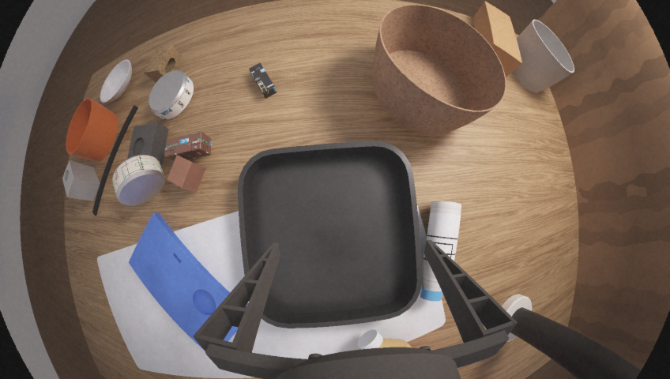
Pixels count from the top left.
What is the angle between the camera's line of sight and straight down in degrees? 8 deg
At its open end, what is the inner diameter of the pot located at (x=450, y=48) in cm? 18.1 cm
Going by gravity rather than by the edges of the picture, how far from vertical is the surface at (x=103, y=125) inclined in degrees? 2 deg
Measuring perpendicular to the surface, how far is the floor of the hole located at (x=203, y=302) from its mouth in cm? 1.0 cm
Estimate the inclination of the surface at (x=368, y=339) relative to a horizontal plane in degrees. 89 deg
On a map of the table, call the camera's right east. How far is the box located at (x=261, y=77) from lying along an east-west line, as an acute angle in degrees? 59 deg
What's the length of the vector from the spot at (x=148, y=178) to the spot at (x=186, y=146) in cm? 7.3 cm
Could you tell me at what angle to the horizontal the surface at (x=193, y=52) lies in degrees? 0 deg
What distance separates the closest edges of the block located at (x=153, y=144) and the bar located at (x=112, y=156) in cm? 6.8 cm
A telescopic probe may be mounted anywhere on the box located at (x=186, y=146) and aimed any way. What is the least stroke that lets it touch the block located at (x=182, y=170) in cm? 0.5 cm
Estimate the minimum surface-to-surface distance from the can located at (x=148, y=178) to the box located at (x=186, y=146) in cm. 1.5 cm
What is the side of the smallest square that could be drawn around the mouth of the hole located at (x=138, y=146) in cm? 3.1 cm
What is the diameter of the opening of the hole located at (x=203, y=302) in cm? 4.0 cm
